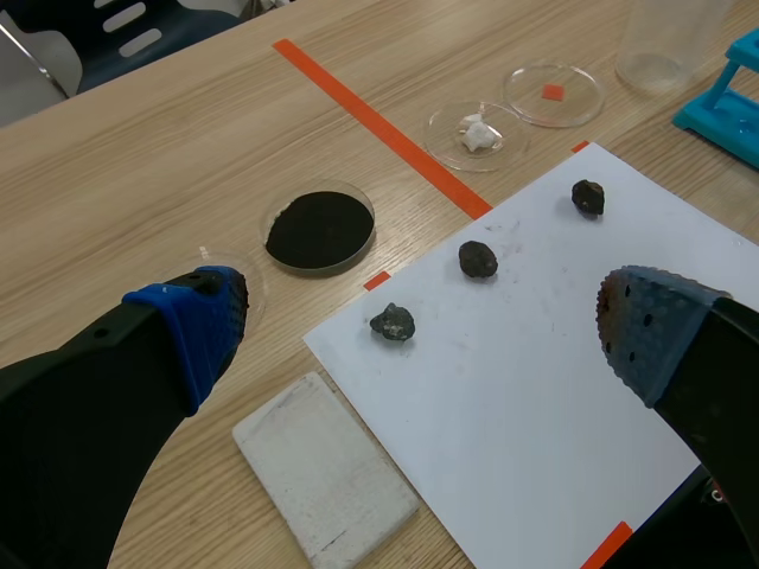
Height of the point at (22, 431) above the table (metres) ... 0.223
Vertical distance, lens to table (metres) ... 0.280
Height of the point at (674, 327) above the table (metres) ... 0.200
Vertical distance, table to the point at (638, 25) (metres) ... 0.052
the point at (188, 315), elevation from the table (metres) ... 0.203
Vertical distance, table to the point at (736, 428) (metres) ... 0.199
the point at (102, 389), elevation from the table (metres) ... 0.214
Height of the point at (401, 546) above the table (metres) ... 0.000
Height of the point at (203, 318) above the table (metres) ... 0.199
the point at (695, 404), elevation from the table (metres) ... 0.194
